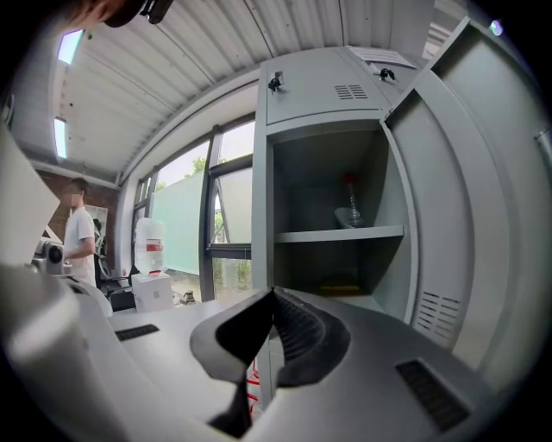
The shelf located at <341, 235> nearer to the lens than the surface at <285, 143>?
yes
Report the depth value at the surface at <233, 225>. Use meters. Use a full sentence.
The camera sees the surface at <233, 225> at a depth of 1.237 meters.
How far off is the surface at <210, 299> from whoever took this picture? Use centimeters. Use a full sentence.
The distance between the lens and the surface at <210, 299> is 111.1 centimeters.
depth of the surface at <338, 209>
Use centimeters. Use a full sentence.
The distance from the camera to the surface at <338, 209> is 47.3 centimeters.
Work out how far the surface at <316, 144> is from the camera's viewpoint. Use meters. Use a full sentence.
Along the camera's viewing axis, the surface at <316, 144> is 0.284 meters out.
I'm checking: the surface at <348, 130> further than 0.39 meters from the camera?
no
